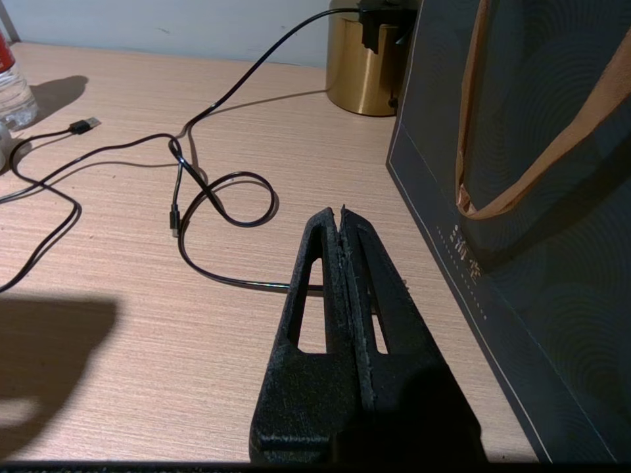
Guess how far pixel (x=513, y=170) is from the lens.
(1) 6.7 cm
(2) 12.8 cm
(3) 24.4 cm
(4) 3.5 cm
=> (3) 24.4 cm
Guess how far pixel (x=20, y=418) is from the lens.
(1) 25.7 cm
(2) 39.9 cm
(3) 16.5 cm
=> (1) 25.7 cm
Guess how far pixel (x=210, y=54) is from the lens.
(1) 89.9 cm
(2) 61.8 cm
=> (2) 61.8 cm
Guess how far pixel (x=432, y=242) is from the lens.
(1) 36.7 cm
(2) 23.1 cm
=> (1) 36.7 cm
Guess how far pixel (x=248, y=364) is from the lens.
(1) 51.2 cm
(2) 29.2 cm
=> (2) 29.2 cm
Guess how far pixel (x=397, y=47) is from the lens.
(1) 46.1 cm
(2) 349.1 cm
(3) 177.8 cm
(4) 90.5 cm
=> (1) 46.1 cm
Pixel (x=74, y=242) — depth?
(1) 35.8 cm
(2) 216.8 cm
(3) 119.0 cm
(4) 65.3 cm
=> (1) 35.8 cm
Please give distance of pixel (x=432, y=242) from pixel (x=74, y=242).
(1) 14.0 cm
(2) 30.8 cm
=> (2) 30.8 cm
